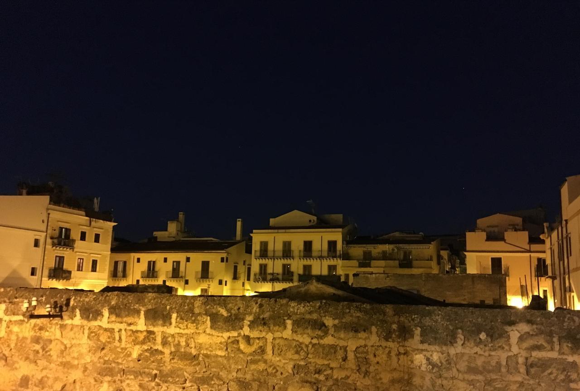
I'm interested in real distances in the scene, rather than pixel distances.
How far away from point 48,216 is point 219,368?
125 feet

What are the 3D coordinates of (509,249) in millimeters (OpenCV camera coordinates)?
(16440, 4013, 35281)

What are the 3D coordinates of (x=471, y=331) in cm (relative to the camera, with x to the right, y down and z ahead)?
(159, 119, 414)

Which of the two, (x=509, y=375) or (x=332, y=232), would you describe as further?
(x=332, y=232)

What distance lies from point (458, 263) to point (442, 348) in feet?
147

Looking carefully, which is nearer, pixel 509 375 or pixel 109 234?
pixel 509 375

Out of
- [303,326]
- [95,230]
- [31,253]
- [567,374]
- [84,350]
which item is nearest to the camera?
[567,374]

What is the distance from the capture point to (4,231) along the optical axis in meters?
33.1

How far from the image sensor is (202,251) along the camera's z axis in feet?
145

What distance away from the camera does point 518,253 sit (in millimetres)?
35000

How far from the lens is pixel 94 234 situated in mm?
42719

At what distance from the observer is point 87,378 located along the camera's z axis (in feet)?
18.4

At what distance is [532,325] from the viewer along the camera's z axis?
13.1 feet

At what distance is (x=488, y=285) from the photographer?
77.2ft

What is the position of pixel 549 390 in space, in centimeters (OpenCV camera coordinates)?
(215, 161, 391)

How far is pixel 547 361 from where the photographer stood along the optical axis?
3.93 m

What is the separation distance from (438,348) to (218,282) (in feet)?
135

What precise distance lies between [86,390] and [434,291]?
2081 cm

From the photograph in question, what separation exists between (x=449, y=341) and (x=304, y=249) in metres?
39.5

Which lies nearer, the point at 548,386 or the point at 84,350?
the point at 548,386

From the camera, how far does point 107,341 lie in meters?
5.61

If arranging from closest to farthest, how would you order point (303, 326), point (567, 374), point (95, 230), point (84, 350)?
point (567, 374) → point (303, 326) → point (84, 350) → point (95, 230)

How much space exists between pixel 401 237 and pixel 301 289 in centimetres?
3797
